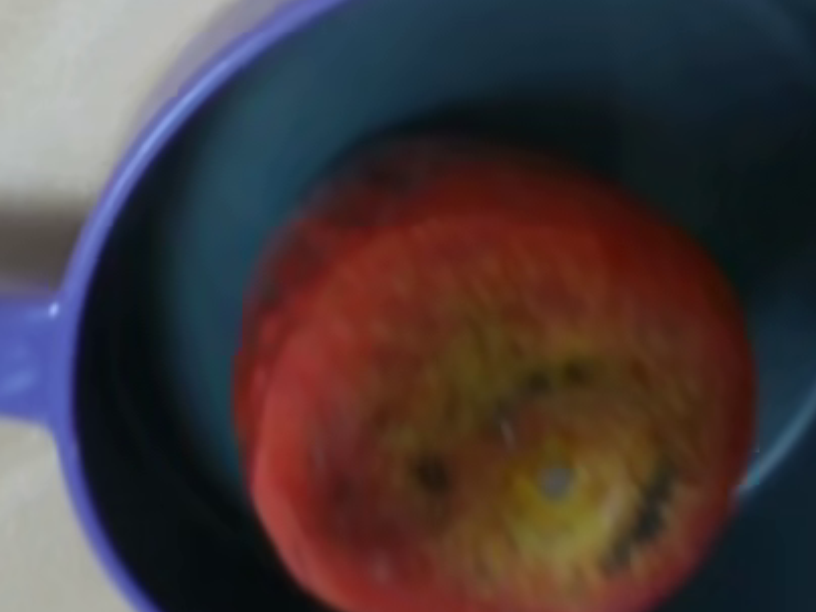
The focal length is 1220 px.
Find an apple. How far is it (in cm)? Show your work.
Location: (503, 406)
Opposite edges: (245, 320), (735, 498)
Apparent size = √((735 − 245)² + (498 − 320)²) = 521 px
Physical size ≈ 6.9 cm
Depth = focal length × physical size / apparent size = 1220 × 6.9 / 521 = 16.2 cm
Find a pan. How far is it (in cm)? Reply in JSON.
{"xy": [205, 89], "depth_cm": 15.6}
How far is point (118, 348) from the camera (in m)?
0.199
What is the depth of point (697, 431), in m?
0.154
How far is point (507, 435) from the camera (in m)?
0.150
